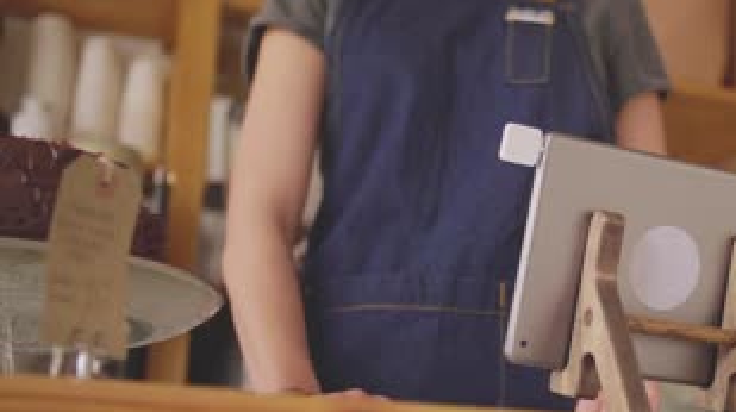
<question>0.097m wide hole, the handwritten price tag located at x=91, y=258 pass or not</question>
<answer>Yes</answer>
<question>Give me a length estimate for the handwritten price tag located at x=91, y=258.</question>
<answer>0.14m</answer>
